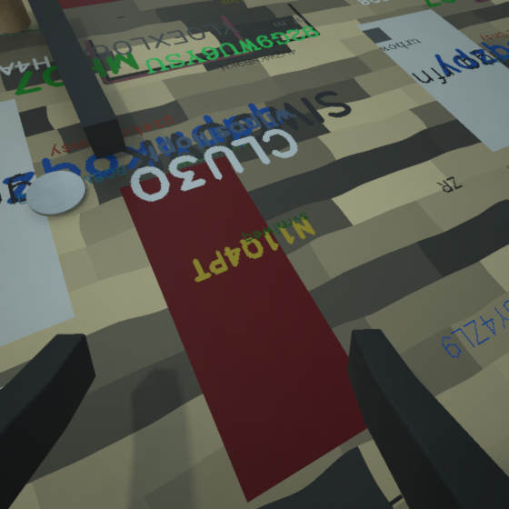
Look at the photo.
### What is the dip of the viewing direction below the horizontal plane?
Roughly 60°

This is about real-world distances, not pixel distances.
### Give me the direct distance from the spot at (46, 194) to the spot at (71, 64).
Roughly 7.2cm

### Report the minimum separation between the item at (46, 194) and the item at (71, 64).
Roughly 1.3cm

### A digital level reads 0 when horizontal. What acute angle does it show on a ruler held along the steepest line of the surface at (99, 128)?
Roughly 89°

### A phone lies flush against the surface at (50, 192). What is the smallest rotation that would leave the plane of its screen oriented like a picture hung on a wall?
Roughly 90°

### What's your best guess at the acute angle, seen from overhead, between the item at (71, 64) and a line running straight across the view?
Roughly 62°

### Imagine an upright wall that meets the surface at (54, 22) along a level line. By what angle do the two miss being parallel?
Roughly 90°

